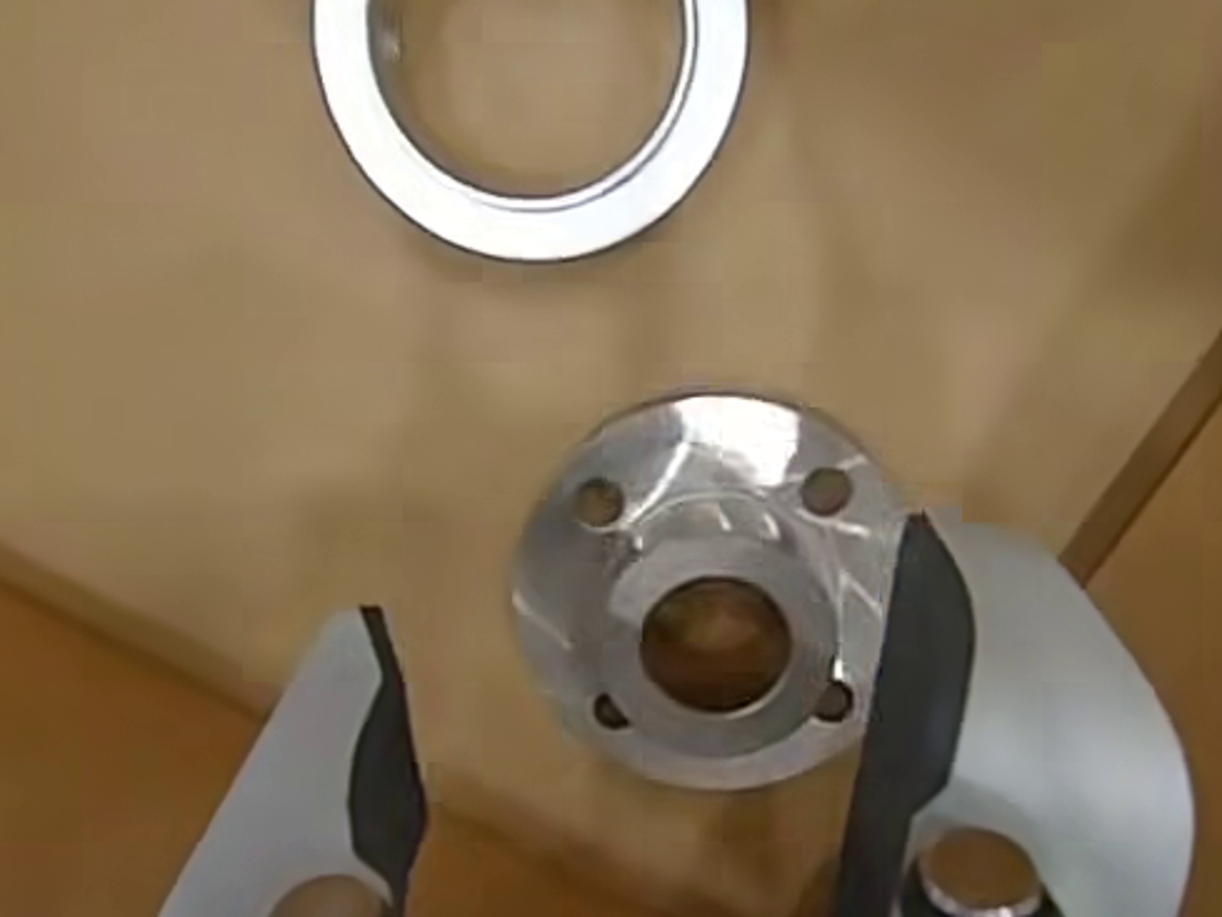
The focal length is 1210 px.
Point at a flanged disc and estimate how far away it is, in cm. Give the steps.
Position in the image: (695, 633)
Edges: (665, 780), (737, 397)
Span in the image = √((737 - 665)² + (780 - 397)²) = 390 px
Actual span ≈ 5.8 cm
Distance = focal length · actual span / span in the image = 1210 · 5.8 / 390 = 18.0 cm
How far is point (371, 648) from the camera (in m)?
0.118
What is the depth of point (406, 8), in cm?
15.8
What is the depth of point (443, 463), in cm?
17.8
